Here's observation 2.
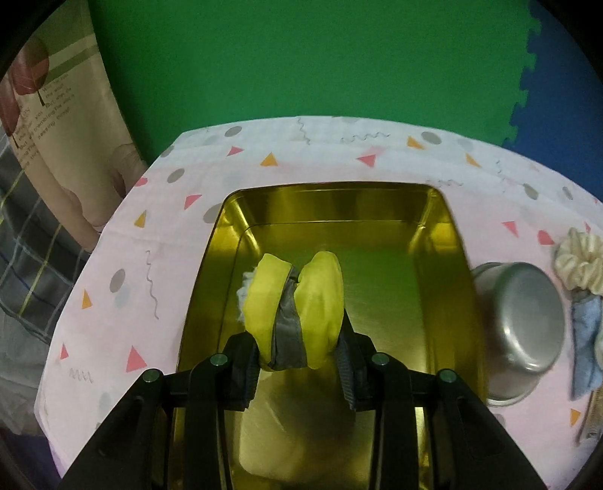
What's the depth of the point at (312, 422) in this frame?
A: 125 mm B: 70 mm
A
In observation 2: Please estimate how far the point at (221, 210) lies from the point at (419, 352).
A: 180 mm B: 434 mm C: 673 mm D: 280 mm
A
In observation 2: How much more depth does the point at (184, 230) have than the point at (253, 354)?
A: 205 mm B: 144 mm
B
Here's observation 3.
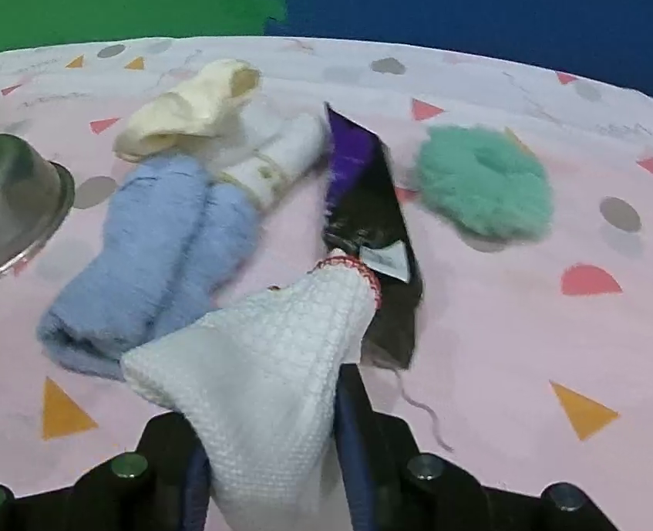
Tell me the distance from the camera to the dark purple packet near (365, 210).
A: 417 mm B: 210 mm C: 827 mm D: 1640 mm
B
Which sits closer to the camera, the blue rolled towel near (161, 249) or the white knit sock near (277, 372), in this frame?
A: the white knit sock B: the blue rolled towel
A
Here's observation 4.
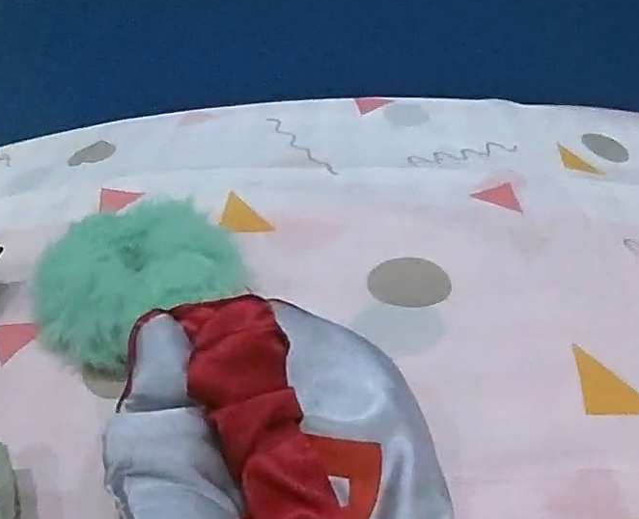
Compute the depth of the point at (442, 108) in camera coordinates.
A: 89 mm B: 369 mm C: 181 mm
B
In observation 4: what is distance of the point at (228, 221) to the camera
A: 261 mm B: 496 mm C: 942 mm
A
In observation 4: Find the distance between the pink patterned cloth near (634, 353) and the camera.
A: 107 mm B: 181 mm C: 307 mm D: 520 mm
B
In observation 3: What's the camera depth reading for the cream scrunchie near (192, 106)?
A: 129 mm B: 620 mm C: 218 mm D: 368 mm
C
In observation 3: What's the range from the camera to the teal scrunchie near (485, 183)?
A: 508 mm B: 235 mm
B
